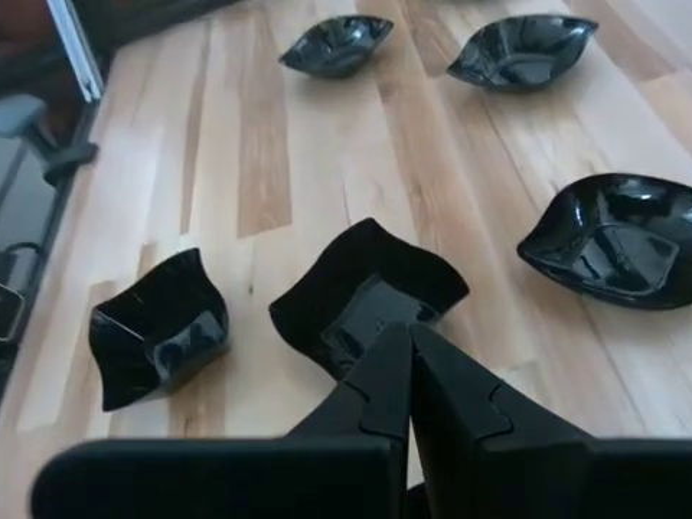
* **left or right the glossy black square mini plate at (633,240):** Right.
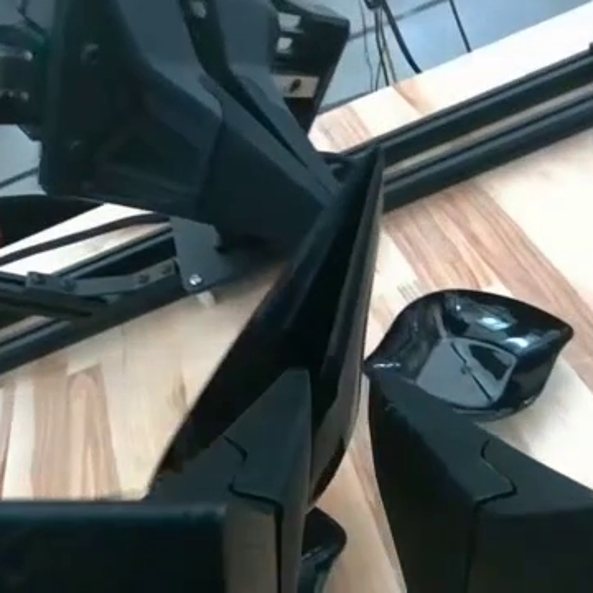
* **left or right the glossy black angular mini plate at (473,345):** Right.
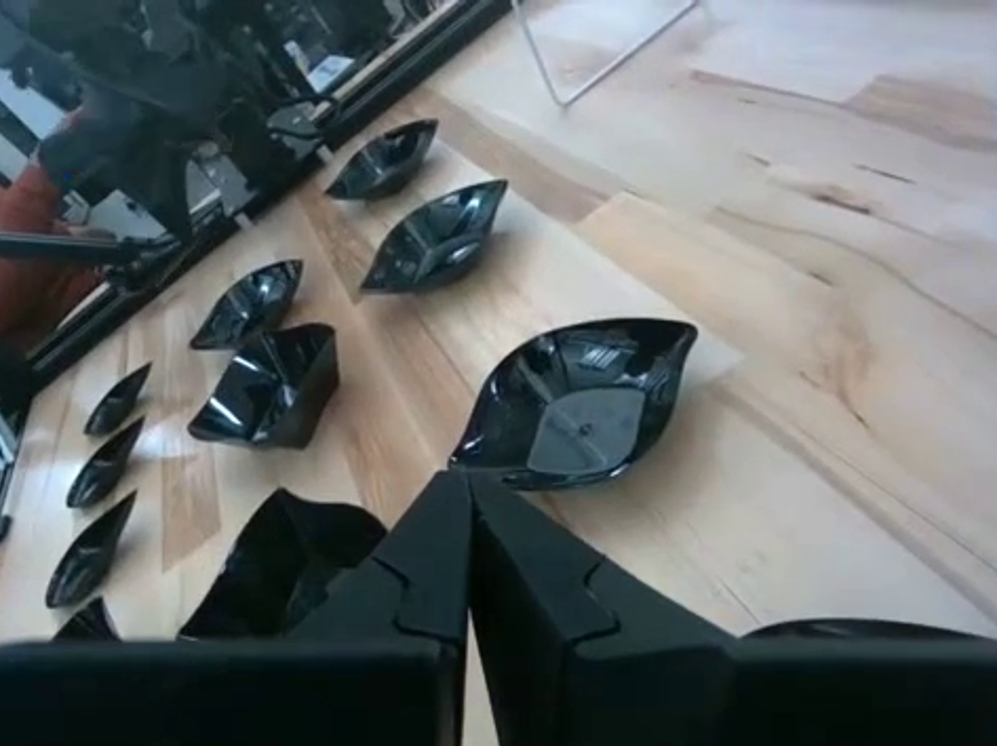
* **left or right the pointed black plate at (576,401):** Right.
